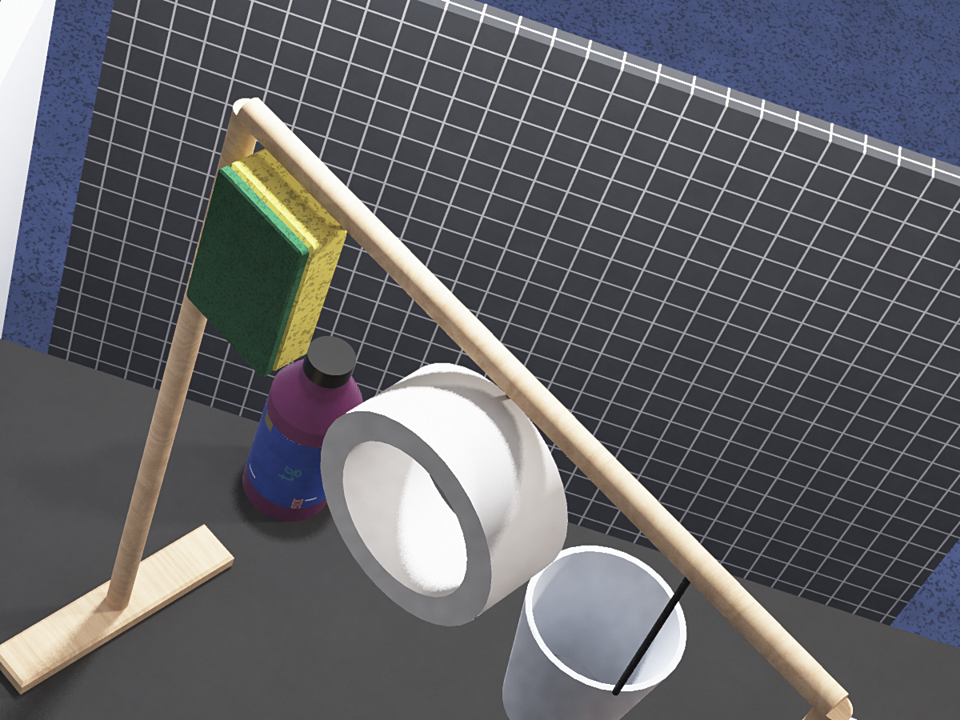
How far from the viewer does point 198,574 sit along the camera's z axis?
1293mm

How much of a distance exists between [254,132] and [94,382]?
0.473m

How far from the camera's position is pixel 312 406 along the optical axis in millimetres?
1272

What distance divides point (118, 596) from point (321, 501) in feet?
0.517

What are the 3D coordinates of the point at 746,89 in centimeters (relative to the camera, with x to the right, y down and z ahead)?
(38.8, -39.4, 307.0)

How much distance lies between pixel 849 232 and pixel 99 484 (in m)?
0.581

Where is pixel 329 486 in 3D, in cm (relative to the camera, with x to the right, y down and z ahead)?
(-6.7, 5.7, 94.4)

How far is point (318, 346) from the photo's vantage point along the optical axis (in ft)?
4.158

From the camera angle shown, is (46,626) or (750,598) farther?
(46,626)

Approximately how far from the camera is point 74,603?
125.7cm

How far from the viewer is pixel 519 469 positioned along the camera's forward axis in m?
0.888

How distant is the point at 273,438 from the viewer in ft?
4.258

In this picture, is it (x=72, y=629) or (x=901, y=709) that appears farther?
(x=901, y=709)

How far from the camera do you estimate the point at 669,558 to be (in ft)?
2.824

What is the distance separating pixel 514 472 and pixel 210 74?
0.740 m

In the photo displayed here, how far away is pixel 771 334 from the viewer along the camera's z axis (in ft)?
5.382

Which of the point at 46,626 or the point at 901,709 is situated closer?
the point at 46,626
